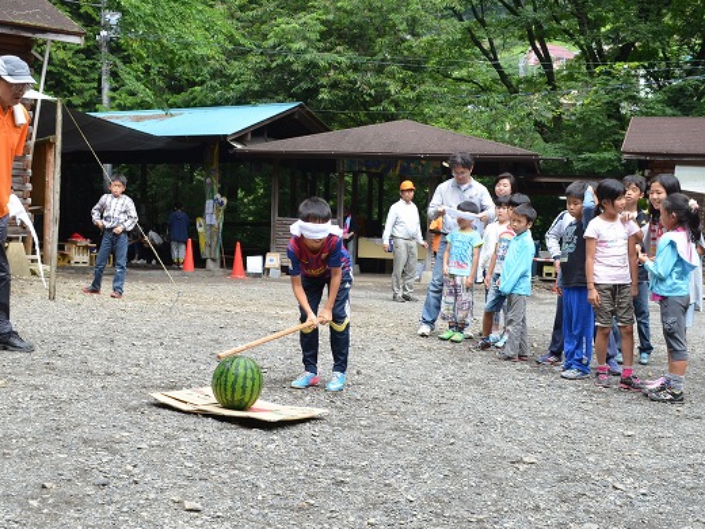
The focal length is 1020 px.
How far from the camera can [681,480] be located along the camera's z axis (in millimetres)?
5424

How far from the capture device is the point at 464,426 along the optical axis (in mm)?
6386

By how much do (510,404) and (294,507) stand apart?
120 inches

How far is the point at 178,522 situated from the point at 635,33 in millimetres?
26144

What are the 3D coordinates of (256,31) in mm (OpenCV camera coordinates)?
(-2689, -6541, 28384)

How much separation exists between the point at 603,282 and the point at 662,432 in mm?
1626

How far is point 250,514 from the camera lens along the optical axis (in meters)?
4.35

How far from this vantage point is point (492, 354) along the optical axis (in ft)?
31.7

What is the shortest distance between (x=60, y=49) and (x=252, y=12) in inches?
277

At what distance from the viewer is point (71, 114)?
717 inches

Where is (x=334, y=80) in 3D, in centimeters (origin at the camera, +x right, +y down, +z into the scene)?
(-49, -492, 2710)

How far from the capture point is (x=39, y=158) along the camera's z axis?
19.2 meters

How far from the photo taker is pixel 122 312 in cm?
1115

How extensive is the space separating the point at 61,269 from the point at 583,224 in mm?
13204

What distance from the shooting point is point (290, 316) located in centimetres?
1219

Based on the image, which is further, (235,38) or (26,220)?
(235,38)

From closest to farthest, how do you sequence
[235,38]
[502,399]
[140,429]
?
[140,429] < [502,399] < [235,38]

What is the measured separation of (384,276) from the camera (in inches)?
896

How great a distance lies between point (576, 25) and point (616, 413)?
2441 centimetres

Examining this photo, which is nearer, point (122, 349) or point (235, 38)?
point (122, 349)

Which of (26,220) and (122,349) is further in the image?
(26,220)

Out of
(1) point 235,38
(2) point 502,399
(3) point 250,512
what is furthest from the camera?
(1) point 235,38

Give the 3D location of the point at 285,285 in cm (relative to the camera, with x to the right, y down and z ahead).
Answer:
(-122, 38, 1847)
